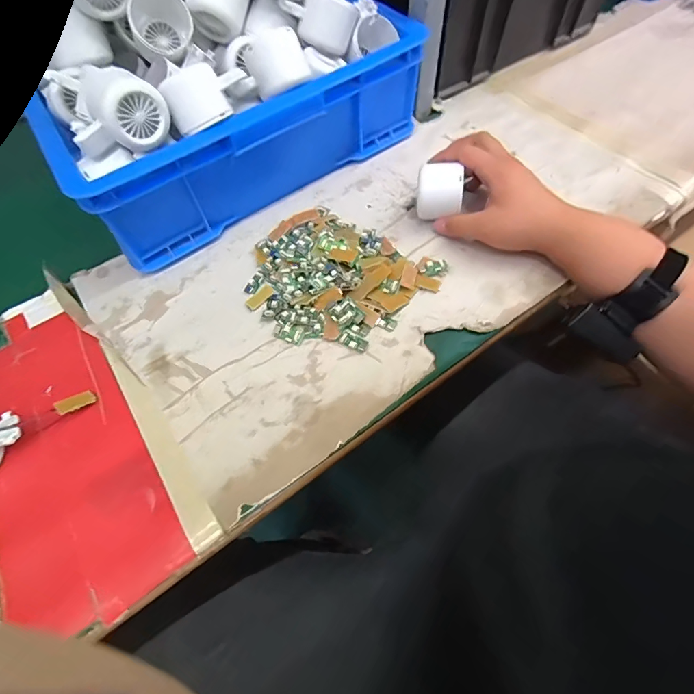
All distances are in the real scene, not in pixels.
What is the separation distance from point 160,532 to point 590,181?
597 millimetres

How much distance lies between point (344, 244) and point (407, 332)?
128 mm

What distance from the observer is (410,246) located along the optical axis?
45.0 cm

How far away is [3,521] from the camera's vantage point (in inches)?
12.85

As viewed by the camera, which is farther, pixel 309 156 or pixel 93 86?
pixel 309 156

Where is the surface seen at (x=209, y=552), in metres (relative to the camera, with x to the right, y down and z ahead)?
(-0.109, 0.164, 0.315)

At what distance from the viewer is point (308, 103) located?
1.338 ft

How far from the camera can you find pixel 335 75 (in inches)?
16.40

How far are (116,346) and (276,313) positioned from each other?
6.64 inches

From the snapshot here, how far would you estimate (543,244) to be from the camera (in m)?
0.394

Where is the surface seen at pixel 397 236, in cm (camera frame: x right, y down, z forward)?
(5.8, -12.8, 45.6)

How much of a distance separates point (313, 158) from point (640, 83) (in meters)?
0.494

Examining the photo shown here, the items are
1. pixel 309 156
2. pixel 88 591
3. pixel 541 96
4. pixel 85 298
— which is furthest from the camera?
pixel 541 96

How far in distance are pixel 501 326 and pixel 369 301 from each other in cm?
13.3

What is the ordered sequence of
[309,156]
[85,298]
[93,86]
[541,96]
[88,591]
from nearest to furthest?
[88,591]
[93,86]
[85,298]
[309,156]
[541,96]

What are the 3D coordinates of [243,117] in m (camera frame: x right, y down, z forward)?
(-0.102, -0.227, 0.390)

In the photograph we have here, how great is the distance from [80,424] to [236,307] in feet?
0.596

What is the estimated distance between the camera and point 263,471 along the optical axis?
338mm

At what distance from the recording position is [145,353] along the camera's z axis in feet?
1.318

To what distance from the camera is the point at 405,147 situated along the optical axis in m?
0.535

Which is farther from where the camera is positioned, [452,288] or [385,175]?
[385,175]

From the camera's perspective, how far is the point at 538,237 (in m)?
0.392

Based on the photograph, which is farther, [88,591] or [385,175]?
[385,175]
